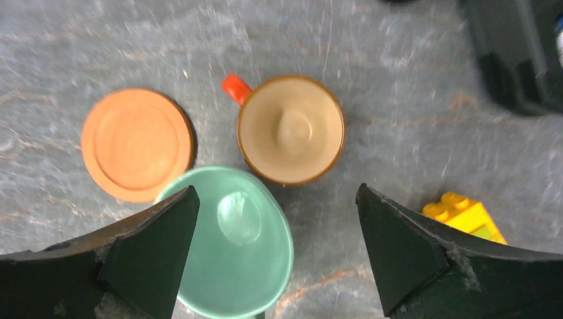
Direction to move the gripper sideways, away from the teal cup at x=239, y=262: right.
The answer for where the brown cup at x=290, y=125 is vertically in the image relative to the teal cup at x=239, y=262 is up.
